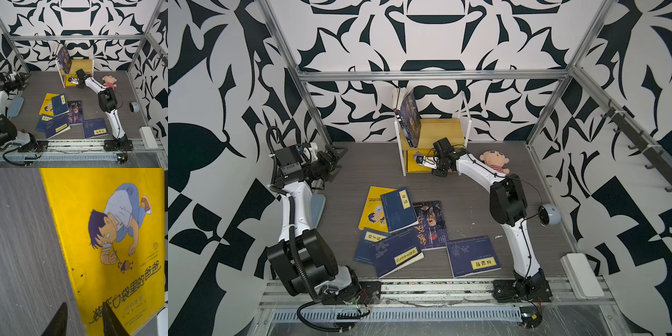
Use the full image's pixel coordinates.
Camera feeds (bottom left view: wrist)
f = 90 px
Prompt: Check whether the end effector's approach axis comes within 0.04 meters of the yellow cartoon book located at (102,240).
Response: nope

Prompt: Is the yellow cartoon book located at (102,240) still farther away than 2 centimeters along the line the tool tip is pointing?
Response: yep

